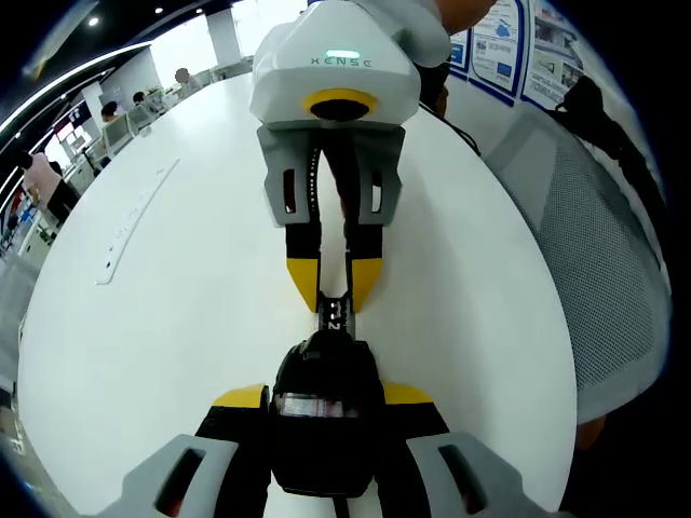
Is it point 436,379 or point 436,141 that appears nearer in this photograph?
point 436,379

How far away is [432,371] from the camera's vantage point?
149 millimetres

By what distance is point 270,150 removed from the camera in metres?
0.120

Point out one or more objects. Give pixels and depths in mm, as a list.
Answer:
- case (323,433): 66 mm
- blade (337,315): 167 mm

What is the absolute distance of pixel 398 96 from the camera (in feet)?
0.210

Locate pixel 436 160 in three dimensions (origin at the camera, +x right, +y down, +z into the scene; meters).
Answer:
(0.160, -0.174, 0.291)

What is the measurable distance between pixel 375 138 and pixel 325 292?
0.406ft

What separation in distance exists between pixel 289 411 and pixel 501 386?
173 mm

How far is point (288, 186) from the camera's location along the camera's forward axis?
0.435 feet

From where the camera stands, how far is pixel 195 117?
55.8 centimetres

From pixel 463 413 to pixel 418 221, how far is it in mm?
188

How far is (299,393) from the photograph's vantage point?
77mm

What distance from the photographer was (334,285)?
19.1 cm

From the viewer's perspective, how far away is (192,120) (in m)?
0.541

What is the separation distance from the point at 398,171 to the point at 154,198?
1.310 ft

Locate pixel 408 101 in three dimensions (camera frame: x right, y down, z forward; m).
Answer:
(0.030, -0.068, 0.067)

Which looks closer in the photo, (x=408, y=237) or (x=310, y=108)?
(x=310, y=108)

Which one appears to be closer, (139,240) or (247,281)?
(247,281)
